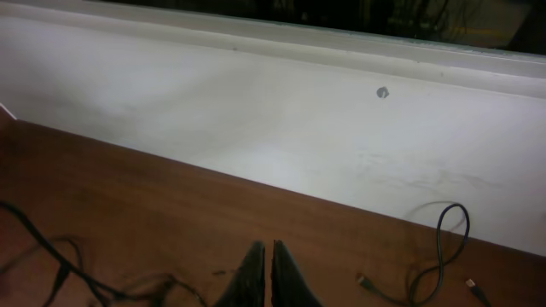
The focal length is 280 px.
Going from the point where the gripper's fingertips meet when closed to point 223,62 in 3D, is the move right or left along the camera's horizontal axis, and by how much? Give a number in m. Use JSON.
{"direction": "left", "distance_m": 0.079}

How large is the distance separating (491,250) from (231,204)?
58.9cm

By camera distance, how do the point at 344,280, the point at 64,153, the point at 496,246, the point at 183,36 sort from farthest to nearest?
the point at 64,153 > the point at 496,246 > the point at 344,280 > the point at 183,36

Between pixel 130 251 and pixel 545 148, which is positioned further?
pixel 130 251

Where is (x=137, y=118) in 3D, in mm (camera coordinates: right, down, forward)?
(-322, -84, 670)

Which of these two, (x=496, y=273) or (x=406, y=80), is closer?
(x=406, y=80)

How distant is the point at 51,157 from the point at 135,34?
533 millimetres

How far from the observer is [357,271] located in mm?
572

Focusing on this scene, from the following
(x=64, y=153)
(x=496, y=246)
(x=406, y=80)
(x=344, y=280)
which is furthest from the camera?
(x=64, y=153)

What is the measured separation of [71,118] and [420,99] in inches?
34.24

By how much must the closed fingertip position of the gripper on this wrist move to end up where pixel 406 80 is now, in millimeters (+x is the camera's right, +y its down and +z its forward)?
(194, -138, 298)

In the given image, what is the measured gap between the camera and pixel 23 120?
0.89 metres

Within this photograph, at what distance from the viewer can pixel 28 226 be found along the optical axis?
25.32 inches

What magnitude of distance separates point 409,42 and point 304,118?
20.3cm

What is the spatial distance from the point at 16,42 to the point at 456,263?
1.06 meters

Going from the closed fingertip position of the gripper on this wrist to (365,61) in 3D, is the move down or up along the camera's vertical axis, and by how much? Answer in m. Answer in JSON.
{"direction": "up", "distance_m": 0.167}

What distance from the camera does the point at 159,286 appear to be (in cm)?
55.7

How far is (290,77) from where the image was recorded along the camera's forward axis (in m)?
0.45

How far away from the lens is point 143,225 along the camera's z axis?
645mm

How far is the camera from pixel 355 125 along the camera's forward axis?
19.02 inches

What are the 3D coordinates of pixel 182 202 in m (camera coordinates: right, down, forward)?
(-0.216, 0.123, 0.683)

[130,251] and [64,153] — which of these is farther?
[64,153]

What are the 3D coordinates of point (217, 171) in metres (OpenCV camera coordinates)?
(-0.141, 0.051, 0.743)

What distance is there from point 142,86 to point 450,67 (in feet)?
1.82

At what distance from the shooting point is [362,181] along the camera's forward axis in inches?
23.18

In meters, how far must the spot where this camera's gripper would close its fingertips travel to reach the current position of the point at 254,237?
0.55

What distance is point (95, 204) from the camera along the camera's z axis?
0.68 meters
